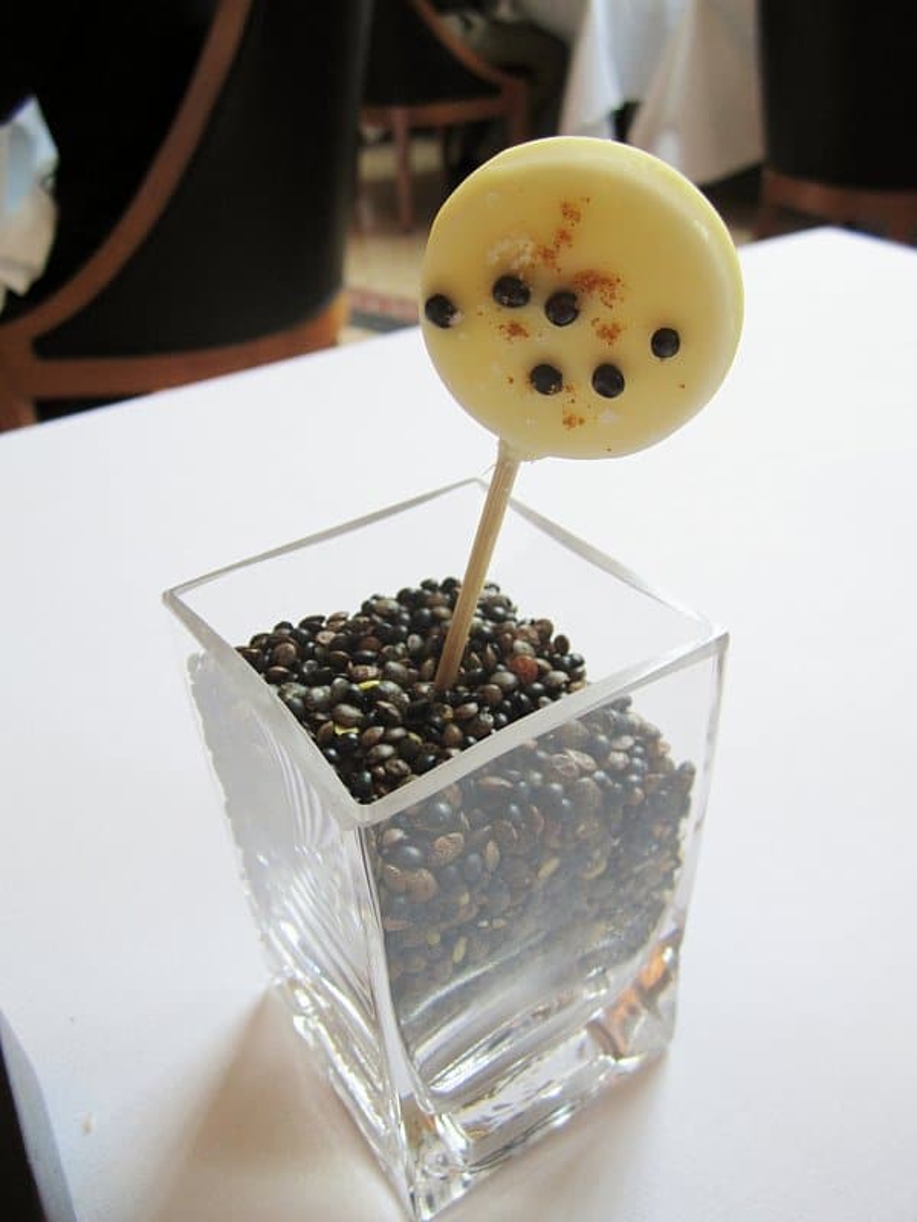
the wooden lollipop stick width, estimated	0.003 m.
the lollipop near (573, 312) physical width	0.043 m.
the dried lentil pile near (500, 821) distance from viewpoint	0.250 m.
